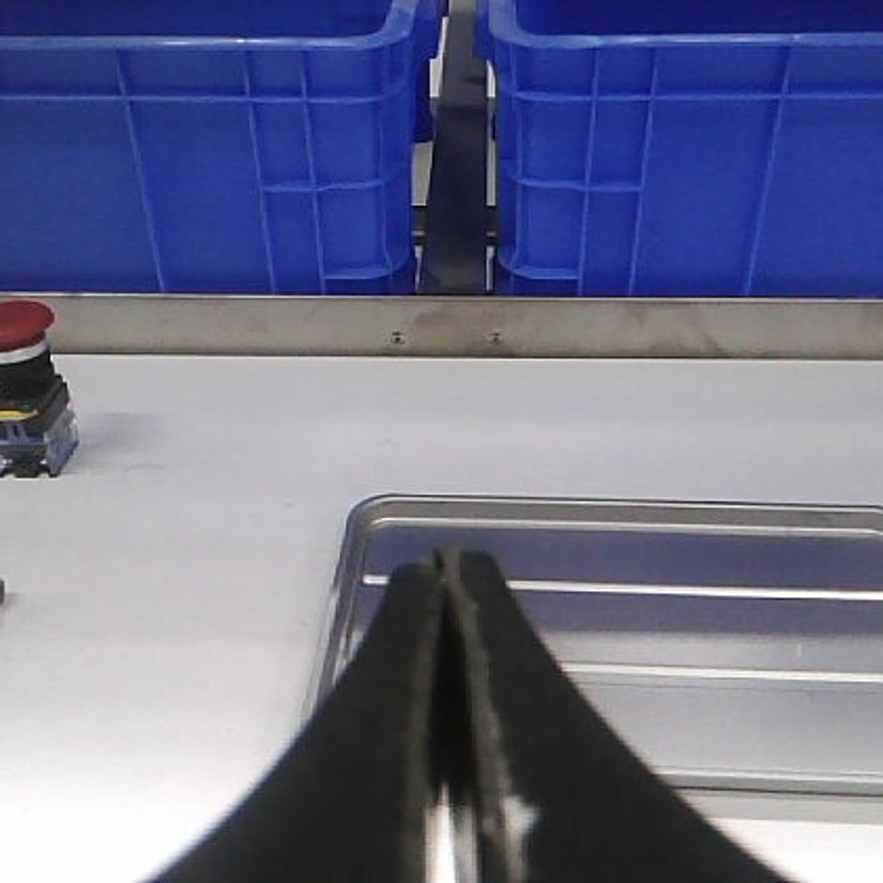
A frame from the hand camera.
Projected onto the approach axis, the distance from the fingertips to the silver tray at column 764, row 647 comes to 21.6 centimetres.
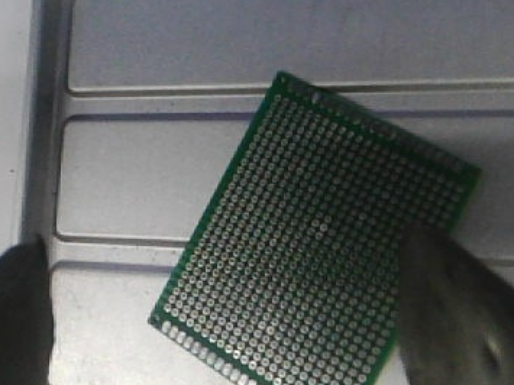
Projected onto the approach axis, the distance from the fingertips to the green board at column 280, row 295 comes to 6.4 centimetres.
